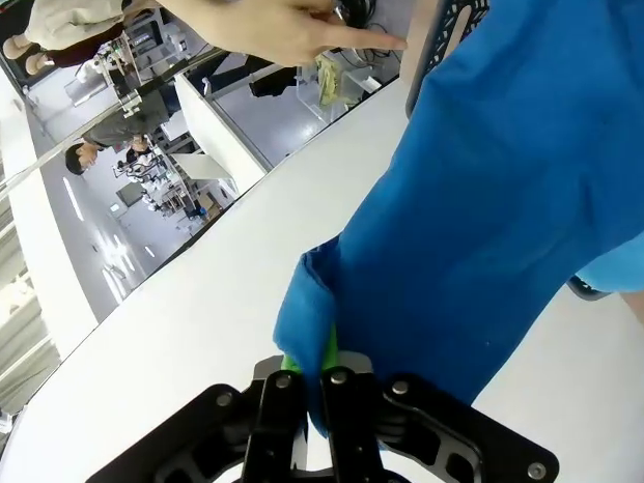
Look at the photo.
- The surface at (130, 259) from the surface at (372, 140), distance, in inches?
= 186.9
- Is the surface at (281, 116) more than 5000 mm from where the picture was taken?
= no
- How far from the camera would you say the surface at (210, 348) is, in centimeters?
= 79.3
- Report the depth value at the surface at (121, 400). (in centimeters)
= 70.5
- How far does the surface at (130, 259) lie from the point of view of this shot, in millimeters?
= 4939
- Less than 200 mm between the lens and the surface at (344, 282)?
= yes
